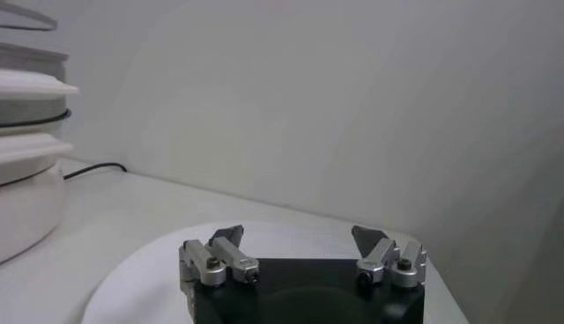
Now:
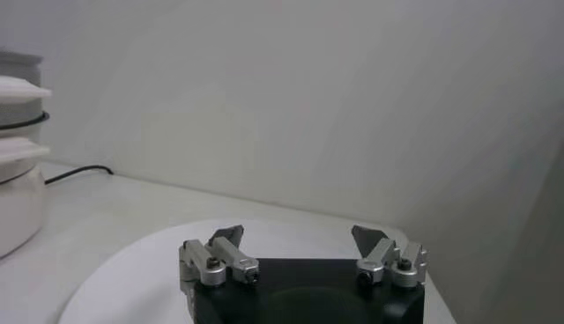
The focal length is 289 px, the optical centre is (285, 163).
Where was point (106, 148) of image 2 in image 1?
[121, 146]
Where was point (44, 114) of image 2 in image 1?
[67, 111]
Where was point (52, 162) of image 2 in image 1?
[68, 158]
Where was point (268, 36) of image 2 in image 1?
[287, 39]
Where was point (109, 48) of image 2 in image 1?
[129, 48]
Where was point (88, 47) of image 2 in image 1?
[109, 46]
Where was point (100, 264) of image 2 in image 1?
[115, 263]
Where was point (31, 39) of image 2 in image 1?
[54, 37]
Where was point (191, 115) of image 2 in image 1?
[207, 116]
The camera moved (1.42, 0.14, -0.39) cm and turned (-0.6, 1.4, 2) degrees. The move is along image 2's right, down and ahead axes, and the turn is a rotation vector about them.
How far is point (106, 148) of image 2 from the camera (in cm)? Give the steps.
In image 1: (121, 146)
Lens distortion: small
With the camera's turn undone = (121, 146) rotated by (0.6, -1.4, -2) degrees = (111, 149)
Disparity in x = 111 - 106 = 5 px, too small to triangulate
Depth: about 59.7 cm
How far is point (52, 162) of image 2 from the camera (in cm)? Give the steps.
In image 1: (68, 158)
Lens distortion: small
With the camera's turn undone = (68, 158) rotated by (0.6, -1.4, -2) degrees = (57, 163)
Disparity in x = 57 - 52 = 5 px, too small to triangulate
Depth: about 62.2 cm
